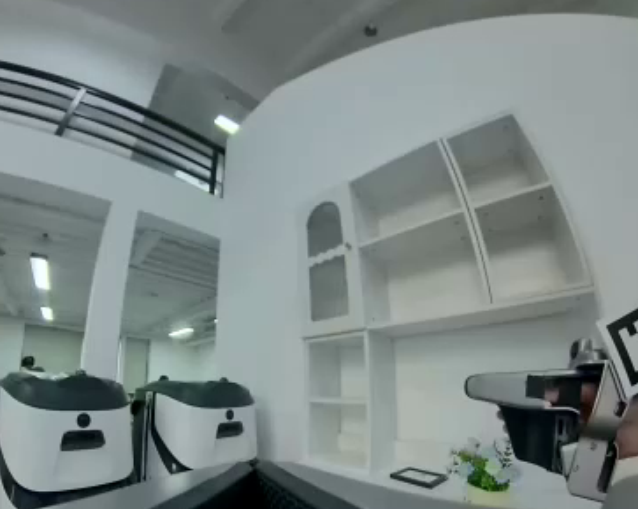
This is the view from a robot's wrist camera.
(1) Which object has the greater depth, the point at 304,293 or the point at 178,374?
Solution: The point at 178,374.
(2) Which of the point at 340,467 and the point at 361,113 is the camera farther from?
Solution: The point at 361,113.
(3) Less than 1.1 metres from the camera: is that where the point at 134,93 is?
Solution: No.
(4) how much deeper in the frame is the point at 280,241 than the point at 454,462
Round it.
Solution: 1.3 metres.
